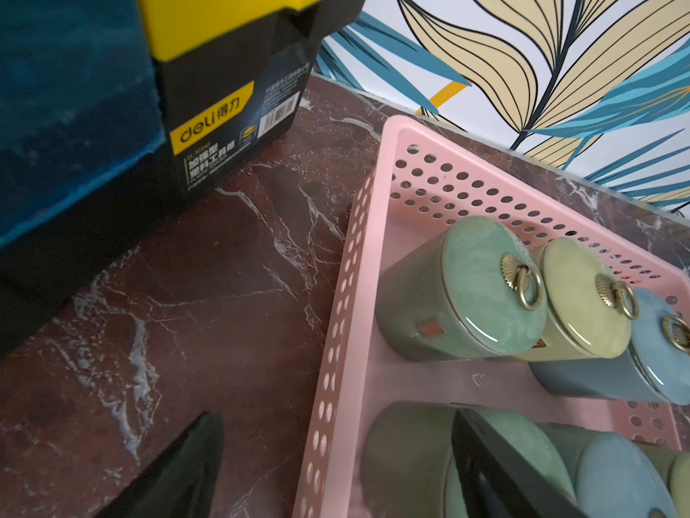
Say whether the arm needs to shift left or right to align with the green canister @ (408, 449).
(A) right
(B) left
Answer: (A)
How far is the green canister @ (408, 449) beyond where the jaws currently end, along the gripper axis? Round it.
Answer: 3 cm
